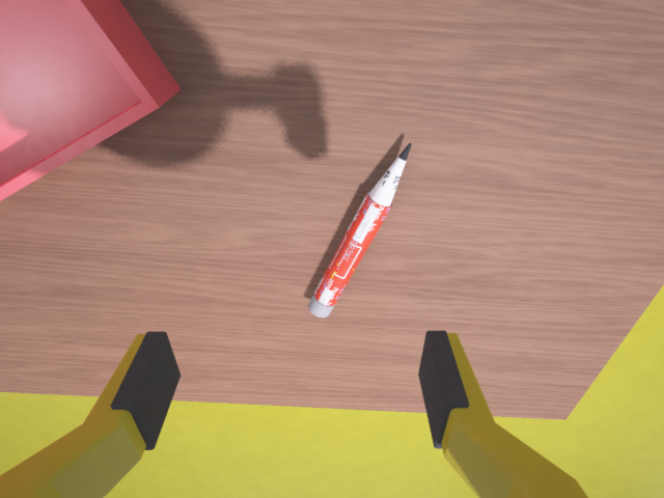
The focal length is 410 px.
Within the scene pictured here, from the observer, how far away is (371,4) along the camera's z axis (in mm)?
160

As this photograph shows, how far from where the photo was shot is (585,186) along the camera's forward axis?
0.21 meters

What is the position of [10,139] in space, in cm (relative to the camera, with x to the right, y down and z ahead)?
(-14.8, -5.0, 18.7)

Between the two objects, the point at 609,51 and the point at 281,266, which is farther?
the point at 281,266

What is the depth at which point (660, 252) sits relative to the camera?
0.753 ft

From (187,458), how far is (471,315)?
1626 millimetres

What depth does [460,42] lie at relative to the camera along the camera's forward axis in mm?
168

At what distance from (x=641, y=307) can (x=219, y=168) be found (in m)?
0.27

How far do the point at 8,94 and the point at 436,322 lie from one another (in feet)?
0.82

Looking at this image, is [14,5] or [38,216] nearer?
[14,5]

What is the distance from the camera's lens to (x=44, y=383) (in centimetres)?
29.4

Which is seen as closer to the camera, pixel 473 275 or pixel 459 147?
pixel 459 147

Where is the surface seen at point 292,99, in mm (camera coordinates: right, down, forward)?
(-18, -67, 180)

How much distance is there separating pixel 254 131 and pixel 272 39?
0.04m

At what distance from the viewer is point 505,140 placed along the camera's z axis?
192 millimetres

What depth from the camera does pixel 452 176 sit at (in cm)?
20.2

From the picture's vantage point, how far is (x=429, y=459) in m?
1.56
